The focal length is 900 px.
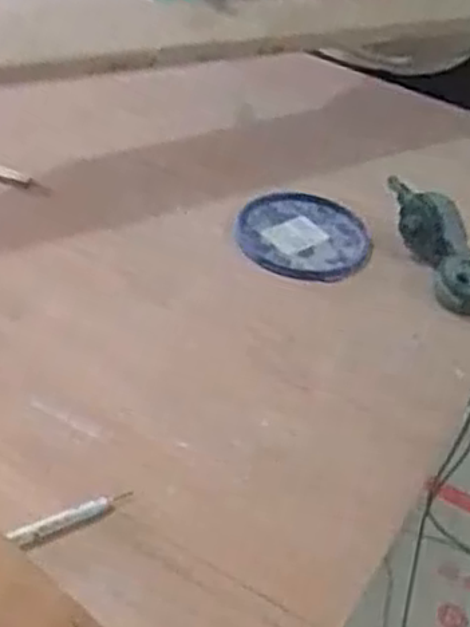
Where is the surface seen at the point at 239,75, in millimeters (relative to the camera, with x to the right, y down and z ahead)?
(6, -333, 1274)

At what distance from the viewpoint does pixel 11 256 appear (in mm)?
957

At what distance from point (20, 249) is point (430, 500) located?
0.976m

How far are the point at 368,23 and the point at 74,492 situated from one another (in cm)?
78.1

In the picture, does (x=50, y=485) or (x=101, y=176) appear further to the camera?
(x=101, y=176)

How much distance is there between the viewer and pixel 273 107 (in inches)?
51.48

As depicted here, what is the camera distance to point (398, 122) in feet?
4.273

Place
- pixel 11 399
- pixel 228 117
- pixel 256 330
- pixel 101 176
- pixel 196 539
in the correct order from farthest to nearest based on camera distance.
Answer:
pixel 228 117, pixel 101 176, pixel 256 330, pixel 11 399, pixel 196 539

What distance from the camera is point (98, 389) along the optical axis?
0.826 metres

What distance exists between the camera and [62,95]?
1240 millimetres

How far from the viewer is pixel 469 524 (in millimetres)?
1673

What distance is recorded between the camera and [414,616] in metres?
1.545

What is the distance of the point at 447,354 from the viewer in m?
0.923

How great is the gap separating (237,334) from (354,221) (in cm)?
25.8

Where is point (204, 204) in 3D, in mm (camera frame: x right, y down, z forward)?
(-37, -130, 1079)

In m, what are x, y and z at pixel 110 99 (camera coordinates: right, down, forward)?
(-0.172, -0.296, 1.261)

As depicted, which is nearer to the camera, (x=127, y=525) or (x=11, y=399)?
(x=127, y=525)

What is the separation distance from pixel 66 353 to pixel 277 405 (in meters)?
0.206

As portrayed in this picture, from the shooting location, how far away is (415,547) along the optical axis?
163.0 centimetres

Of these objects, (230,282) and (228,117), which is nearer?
(230,282)

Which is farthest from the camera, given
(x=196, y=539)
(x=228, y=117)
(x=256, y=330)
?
(x=228, y=117)

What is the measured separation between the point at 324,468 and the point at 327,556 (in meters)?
0.093

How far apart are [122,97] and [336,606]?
0.810 metres
